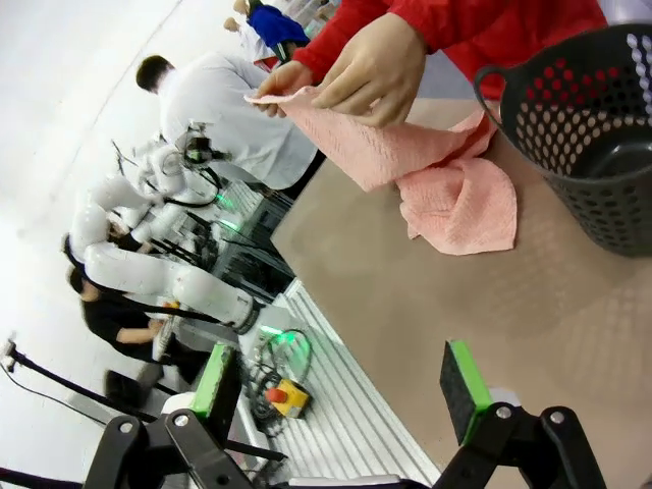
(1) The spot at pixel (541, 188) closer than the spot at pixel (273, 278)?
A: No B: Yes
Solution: B
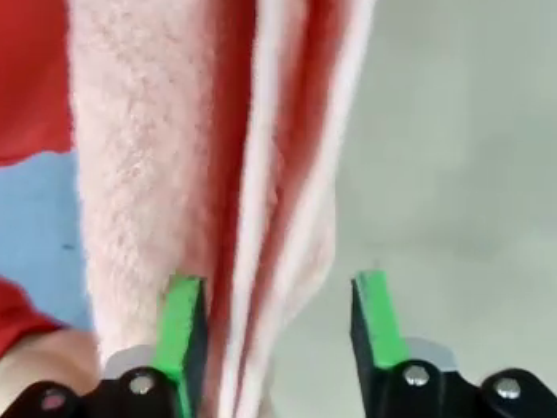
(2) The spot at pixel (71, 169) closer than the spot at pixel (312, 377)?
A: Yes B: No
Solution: B
